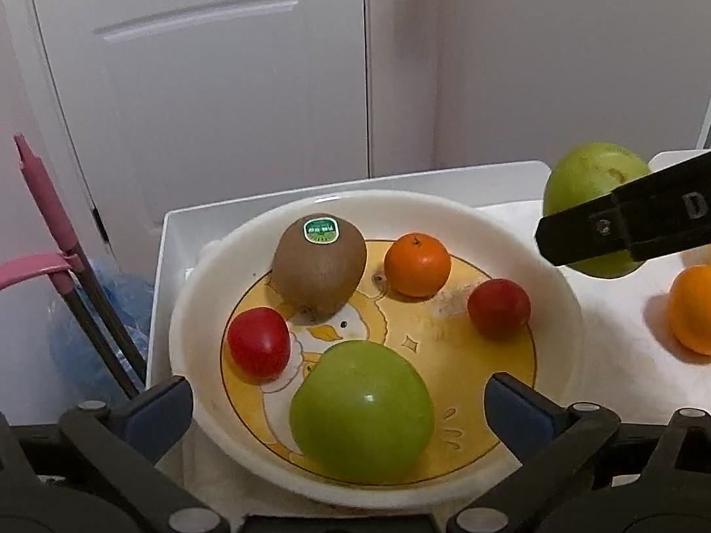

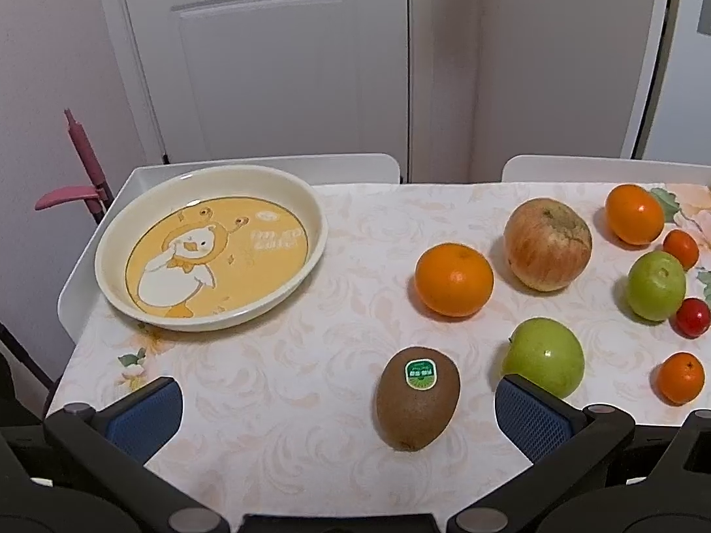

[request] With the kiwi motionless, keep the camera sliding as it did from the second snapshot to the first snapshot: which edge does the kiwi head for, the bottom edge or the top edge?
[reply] the top edge
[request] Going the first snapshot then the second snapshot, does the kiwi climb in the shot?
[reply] no
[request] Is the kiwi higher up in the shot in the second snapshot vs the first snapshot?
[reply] no
